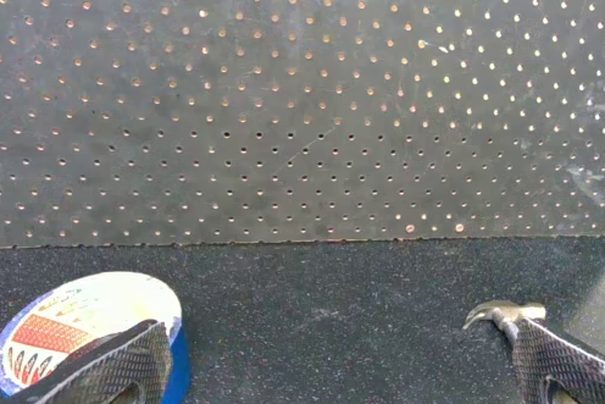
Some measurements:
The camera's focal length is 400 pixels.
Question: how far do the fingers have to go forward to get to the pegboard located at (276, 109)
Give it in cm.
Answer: 24.2 cm.

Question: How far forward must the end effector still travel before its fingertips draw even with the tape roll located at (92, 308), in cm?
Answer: Something like 11.6 cm.

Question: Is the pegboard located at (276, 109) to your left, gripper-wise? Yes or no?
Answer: Yes

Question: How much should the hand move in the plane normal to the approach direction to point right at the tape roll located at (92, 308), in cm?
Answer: Move the gripper 16.3 cm left and 10.6 cm down.

